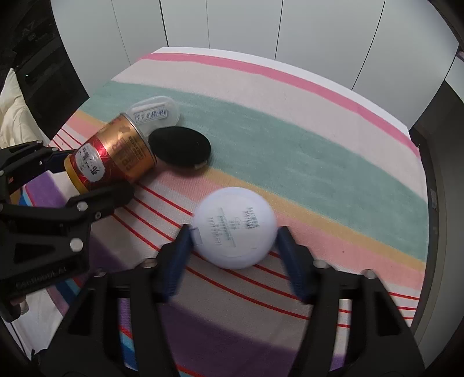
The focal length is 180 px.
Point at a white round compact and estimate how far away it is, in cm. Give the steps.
Position in the image: (234, 225)
Opposite edges: (193, 218), (275, 238)
Size in pixels = sqrt((275 - 193)^2 + (238 - 218)^2) = 84 px
True size: about 5.2 cm
Depth = focal length * true size / size in pixels = 180 * 5.2 / 84 = 11.1 cm
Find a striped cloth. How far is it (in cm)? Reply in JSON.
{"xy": [337, 168], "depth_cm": 14.0}
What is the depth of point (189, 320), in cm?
8.8
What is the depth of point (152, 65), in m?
0.230
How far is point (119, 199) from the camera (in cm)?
10.4
